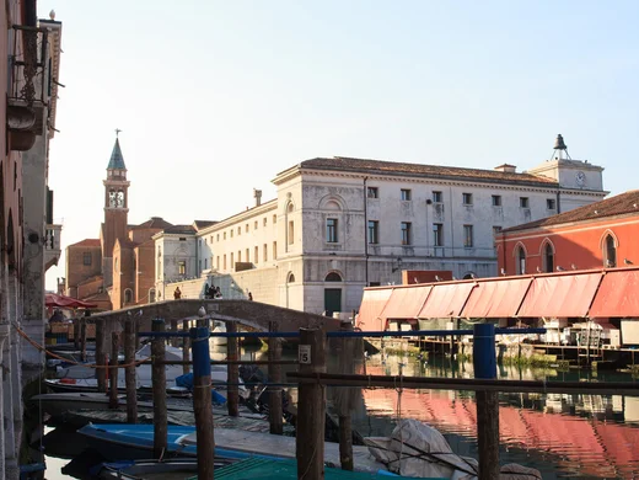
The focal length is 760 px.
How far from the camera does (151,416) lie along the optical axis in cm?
1126

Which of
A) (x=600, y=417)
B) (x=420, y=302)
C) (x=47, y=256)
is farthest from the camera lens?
(x=420, y=302)

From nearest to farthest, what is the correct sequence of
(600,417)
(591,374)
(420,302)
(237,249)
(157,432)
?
(157,432), (600,417), (591,374), (420,302), (237,249)

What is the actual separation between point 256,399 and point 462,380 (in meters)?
8.95

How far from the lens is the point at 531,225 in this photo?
35.0 meters

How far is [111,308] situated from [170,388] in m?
51.3

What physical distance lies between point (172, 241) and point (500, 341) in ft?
124

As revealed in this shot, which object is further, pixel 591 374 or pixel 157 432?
pixel 591 374

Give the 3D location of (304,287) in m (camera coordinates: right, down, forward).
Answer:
(-0.75, 2.31, 37.17)

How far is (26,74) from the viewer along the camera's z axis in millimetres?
7242

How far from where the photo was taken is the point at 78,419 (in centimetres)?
1205

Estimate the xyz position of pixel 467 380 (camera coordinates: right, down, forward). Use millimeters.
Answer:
(895, 850, 4581)

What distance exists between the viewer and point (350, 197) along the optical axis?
3858cm

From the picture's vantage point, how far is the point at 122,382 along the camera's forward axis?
1632 centimetres

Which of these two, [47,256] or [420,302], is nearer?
[47,256]

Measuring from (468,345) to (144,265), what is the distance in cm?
3805

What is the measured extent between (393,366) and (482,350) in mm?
21541

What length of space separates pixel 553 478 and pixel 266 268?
3288 cm

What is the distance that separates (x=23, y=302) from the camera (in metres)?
16.2

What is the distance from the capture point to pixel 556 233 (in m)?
33.2

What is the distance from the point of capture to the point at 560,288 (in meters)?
24.7

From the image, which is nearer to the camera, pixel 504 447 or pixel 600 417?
pixel 504 447

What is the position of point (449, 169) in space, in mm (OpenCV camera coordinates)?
(7314, -3987, 42775)
